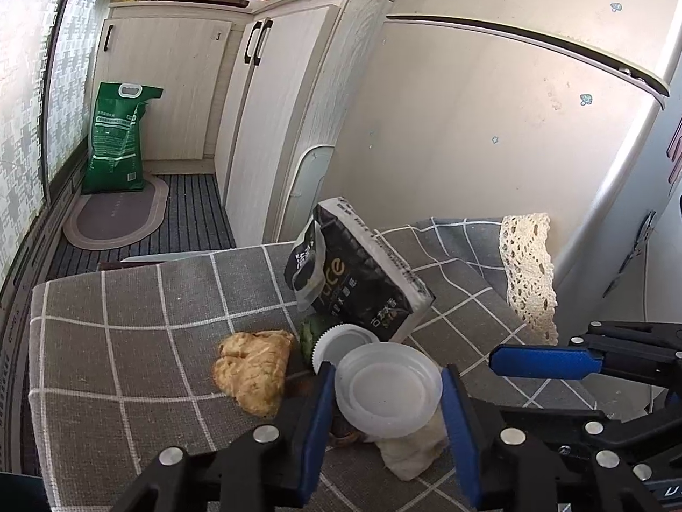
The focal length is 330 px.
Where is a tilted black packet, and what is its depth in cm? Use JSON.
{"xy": [359, 271], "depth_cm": 14.4}
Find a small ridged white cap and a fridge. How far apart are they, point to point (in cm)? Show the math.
Small ridged white cap: pixel (340, 341), depth ~ 13.4 cm
Fridge: pixel (498, 120), depth ~ 25.9 cm
Offset across the image ~ 21.0 cm
Depth offset = 25.9 - 13.4 = 12.5 cm
Distance = sqrt(offset across the image**2 + depth offset**2) = sqrt(21.0**2 + 12.5**2) = 24.4 cm
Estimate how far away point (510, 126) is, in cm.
25.2
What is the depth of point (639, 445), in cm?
7.9
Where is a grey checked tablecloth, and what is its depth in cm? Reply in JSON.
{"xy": [122, 352], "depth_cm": 10.3}
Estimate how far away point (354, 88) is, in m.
0.47
